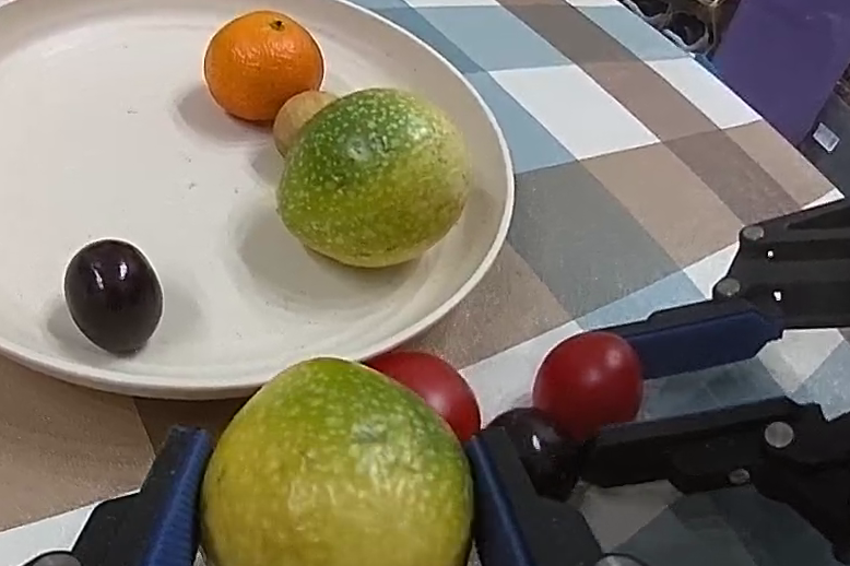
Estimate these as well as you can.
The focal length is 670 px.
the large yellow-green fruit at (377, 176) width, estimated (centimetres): 5
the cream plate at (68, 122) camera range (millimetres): 213
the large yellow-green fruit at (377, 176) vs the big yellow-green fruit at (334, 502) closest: big yellow-green fruit
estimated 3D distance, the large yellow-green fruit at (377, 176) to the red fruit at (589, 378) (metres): 0.07
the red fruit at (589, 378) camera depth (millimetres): 154
